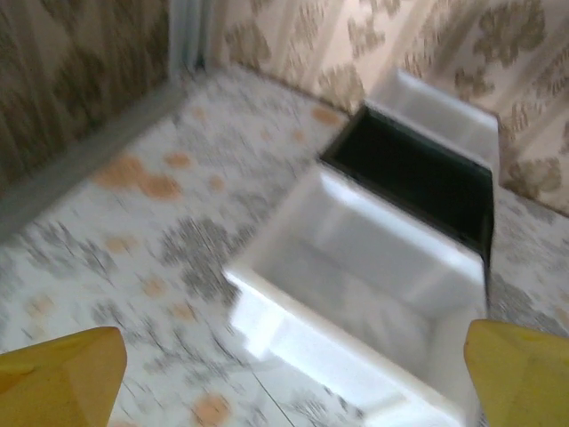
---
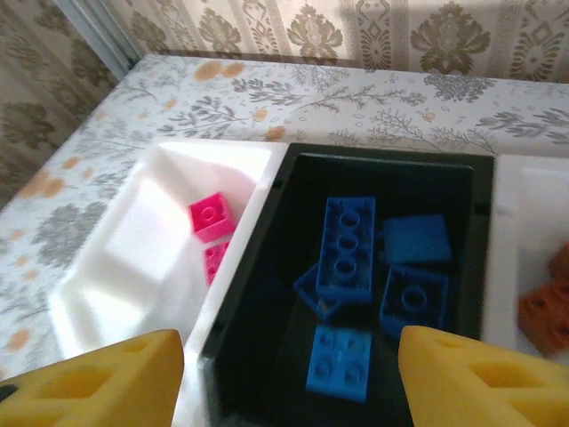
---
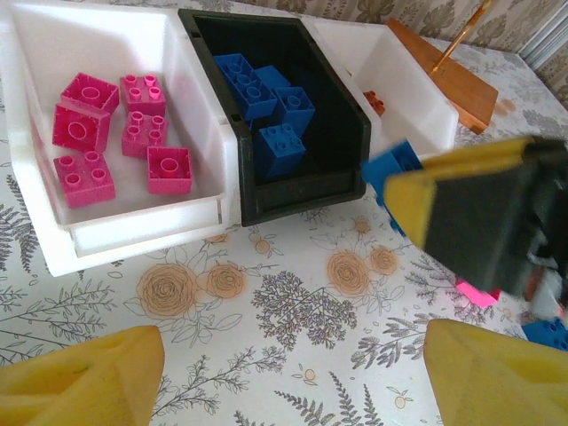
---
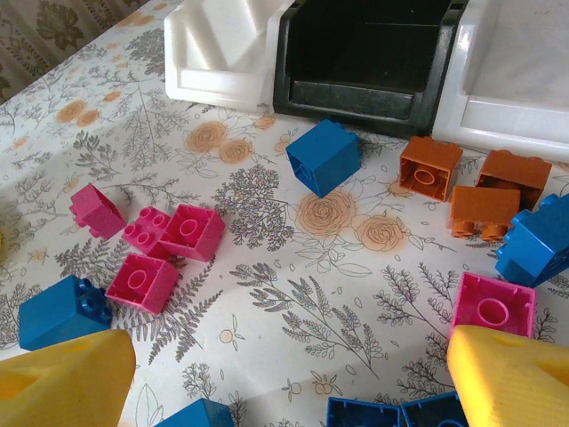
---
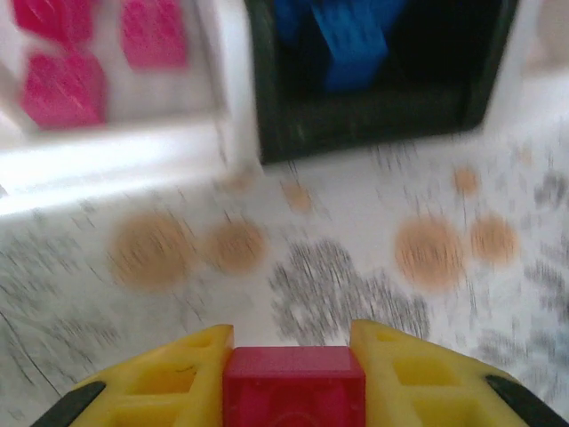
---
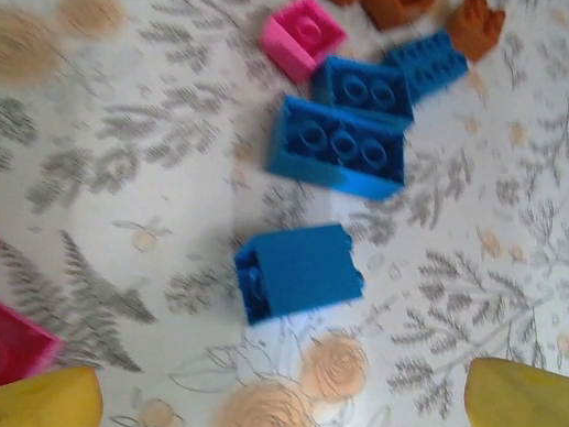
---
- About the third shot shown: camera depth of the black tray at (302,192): 10.8 in.
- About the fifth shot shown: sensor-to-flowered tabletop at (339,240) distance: 7.3 in.
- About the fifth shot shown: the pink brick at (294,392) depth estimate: 2.7 in.
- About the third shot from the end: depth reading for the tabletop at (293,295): 8.4 in.
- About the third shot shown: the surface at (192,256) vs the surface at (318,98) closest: The surface at (192,256).
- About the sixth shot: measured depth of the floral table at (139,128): 7.5 in.
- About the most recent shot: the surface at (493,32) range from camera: 10.9 in.
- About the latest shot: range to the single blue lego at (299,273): 6.3 in.
